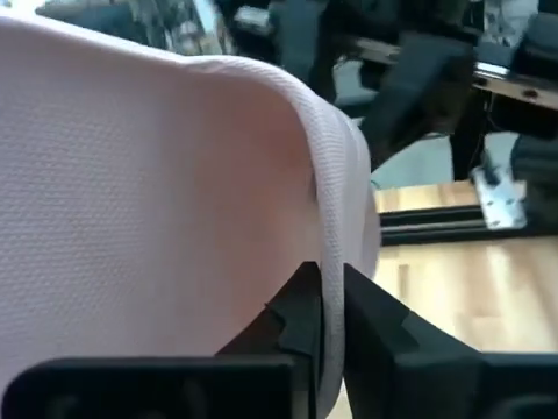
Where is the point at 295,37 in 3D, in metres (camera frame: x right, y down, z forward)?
(0.008, -0.078, 0.171)

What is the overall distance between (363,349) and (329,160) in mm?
44

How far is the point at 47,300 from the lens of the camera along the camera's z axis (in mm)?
135

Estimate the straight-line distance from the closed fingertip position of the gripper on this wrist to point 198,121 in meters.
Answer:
0.073

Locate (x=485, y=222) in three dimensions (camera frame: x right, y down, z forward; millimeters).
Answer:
(332, 21, 593)

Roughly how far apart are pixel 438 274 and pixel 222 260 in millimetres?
484

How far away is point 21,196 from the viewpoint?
133 millimetres

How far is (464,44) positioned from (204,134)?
10.7 centimetres

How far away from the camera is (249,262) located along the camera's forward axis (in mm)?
146

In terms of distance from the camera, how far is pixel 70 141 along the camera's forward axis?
0.448ft

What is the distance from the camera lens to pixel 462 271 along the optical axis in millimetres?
542

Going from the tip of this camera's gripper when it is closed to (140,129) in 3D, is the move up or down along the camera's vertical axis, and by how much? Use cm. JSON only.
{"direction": "up", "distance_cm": 5.0}

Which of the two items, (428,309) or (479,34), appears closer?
(479,34)

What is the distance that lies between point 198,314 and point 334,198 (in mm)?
87

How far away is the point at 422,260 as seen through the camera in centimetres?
58.5

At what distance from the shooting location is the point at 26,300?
0.435 feet

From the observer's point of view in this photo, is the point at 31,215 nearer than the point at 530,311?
Yes

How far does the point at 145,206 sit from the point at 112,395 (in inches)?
4.68

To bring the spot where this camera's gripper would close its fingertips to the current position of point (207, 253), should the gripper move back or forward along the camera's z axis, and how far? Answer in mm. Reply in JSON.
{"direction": "forward", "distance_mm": 41}

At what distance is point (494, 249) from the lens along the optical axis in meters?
0.558

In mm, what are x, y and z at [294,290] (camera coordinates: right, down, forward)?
(4, 18, 84)

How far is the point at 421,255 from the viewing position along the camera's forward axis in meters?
0.593

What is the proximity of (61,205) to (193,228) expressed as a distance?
0.156ft

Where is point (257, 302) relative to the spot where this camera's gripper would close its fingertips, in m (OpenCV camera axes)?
(-0.022, 0.015, 0.036)

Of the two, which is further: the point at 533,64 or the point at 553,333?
the point at 553,333
